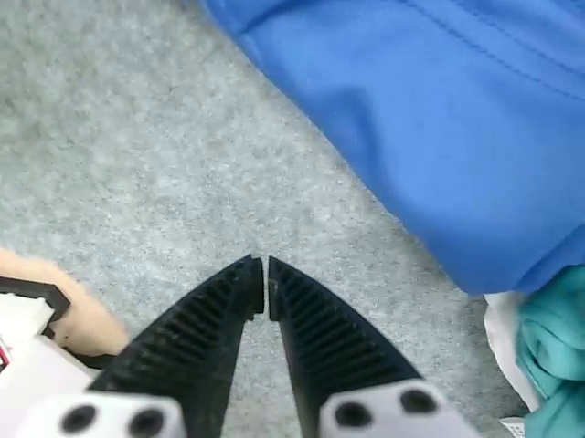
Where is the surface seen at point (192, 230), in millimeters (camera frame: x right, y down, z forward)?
(-41, 7, 178)

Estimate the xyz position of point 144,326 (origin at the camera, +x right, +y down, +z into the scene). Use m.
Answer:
(-0.072, 0.056, 0.208)

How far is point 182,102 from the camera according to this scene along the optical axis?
0.151 m

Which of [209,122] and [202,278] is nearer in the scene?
[209,122]

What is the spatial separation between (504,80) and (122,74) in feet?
0.430

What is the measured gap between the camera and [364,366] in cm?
8.9

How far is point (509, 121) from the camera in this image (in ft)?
0.473

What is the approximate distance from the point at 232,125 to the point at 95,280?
0.340 ft

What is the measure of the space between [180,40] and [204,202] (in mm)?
61

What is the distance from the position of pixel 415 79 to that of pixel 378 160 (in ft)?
0.098

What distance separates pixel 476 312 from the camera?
0.614ft

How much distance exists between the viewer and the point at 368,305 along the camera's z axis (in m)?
0.190

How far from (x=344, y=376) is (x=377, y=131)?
9.1 centimetres

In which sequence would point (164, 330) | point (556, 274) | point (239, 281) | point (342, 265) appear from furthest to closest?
point (342, 265), point (556, 274), point (239, 281), point (164, 330)

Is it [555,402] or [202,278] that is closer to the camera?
[555,402]

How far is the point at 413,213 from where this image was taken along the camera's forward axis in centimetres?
16.0

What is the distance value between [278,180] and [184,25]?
63 mm

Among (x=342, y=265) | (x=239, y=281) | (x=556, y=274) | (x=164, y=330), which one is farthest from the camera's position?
(x=342, y=265)

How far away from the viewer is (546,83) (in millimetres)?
139

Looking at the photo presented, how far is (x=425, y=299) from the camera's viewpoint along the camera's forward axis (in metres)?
0.186

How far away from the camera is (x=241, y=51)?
14.1 cm

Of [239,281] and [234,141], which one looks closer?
[239,281]

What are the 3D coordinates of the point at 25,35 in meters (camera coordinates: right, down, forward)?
(-0.090, -0.061, 0.142)
